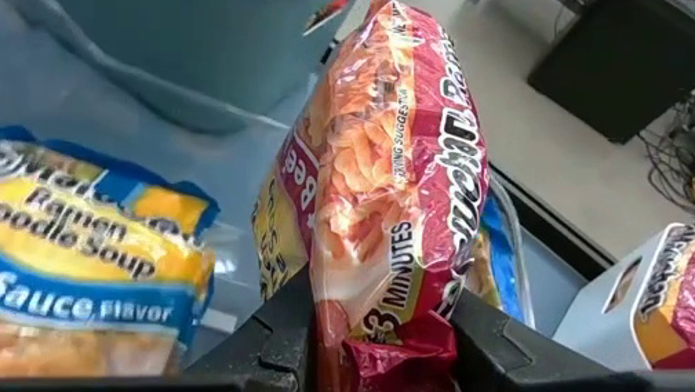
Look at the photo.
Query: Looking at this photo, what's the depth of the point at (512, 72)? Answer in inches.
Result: 93.0in.
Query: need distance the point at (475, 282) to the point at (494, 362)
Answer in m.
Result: 0.111m.
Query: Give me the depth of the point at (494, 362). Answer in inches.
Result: 2.5in.
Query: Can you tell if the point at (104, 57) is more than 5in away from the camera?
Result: Yes.
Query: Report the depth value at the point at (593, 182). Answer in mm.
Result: 2026mm.
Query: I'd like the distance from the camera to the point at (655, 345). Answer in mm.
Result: 219mm.
